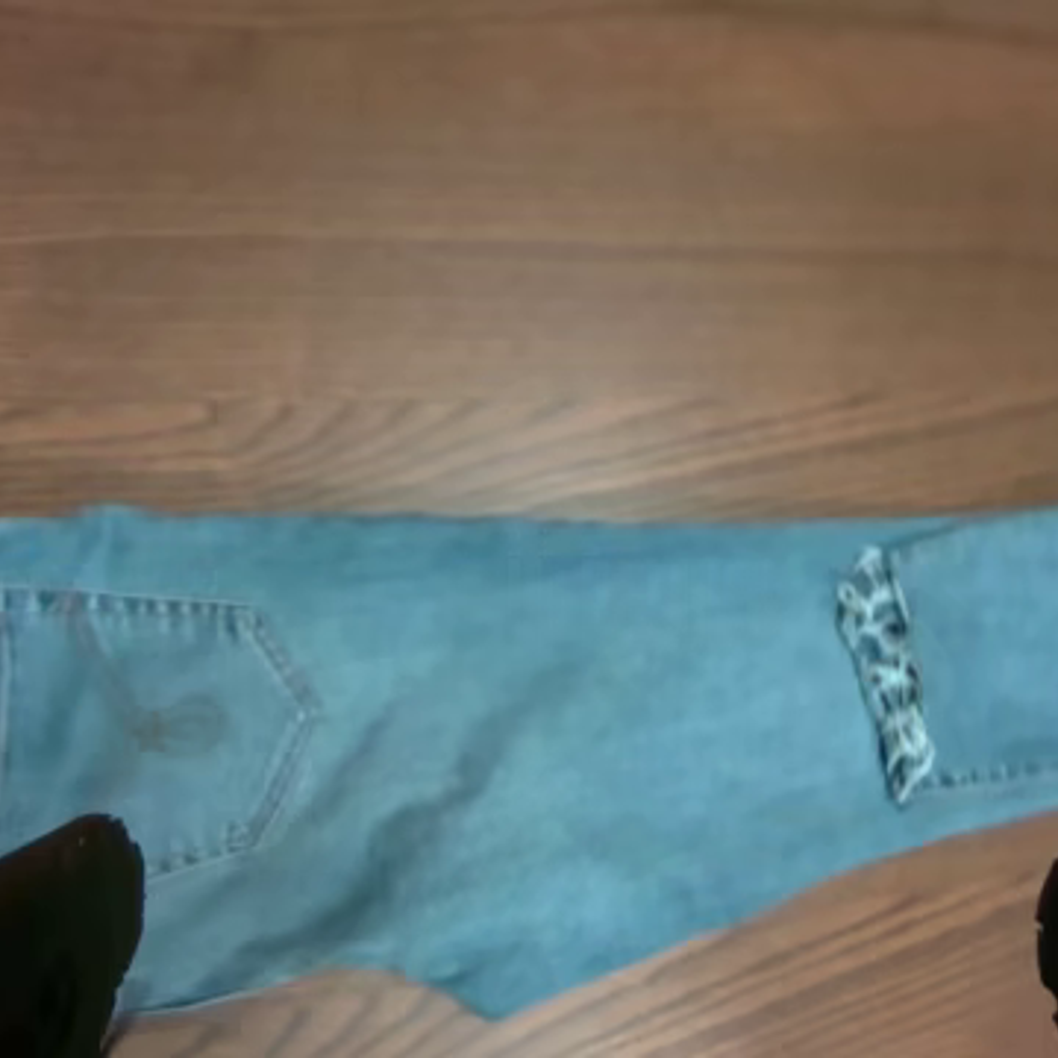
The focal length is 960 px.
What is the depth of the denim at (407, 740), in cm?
43.9
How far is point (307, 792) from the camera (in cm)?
42.9
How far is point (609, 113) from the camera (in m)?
0.558
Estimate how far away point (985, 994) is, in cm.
52.2
